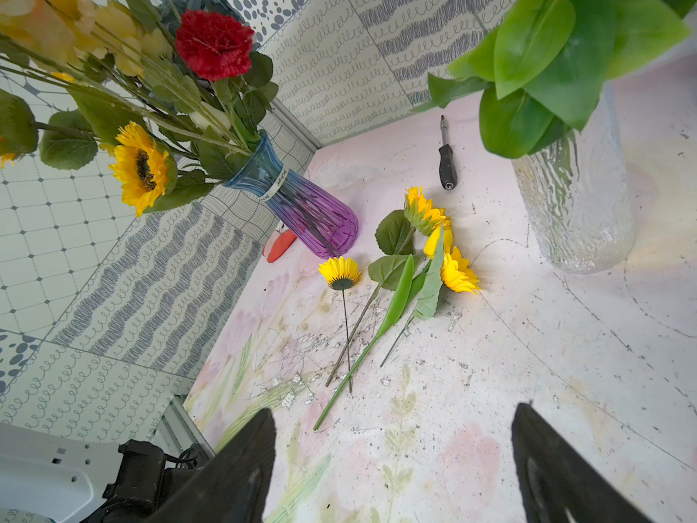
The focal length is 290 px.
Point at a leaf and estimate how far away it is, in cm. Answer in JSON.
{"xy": [537, 26], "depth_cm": 13.7}
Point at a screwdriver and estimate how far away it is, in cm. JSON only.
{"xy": [447, 166], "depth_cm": 46.1}
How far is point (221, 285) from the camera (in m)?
0.76
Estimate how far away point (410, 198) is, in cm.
41.5
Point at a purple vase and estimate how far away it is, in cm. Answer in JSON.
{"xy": [313, 213], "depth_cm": 49.5}
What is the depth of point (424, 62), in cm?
57.4
